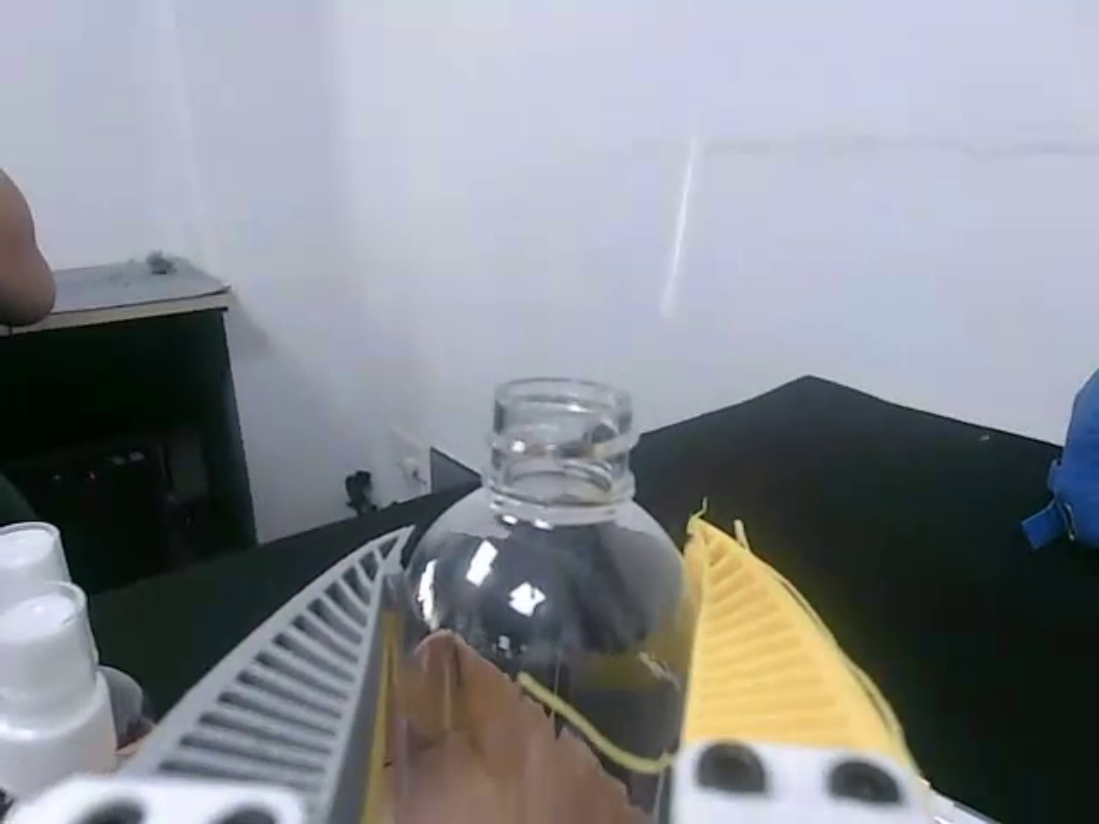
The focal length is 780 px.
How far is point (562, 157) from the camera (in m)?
1.080
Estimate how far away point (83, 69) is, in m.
1.580
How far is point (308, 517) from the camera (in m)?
1.812
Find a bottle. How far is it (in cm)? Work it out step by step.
Location: (546, 610)
Endpoints: (399, 601), (691, 601)
Size in pixels = 691 - 399 = 292 px
Real size ≈ 4.1 cm
Depth = focal length * real size / size in pixels = 780 * 4.1 / 292 = 11.0 cm
